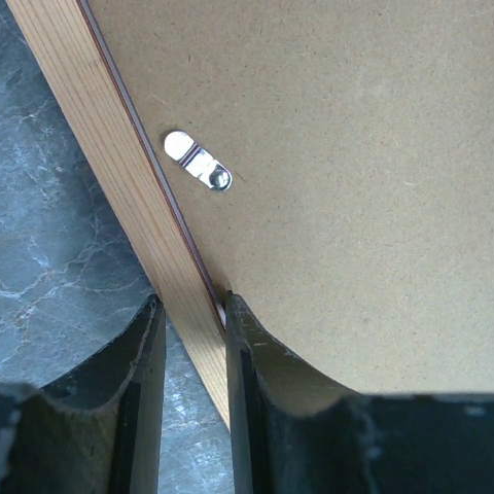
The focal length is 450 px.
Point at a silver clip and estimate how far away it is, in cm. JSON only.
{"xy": [187, 153], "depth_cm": 13.5}
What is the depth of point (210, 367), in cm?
8.7
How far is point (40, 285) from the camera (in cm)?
14.8
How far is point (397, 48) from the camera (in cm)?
13.0
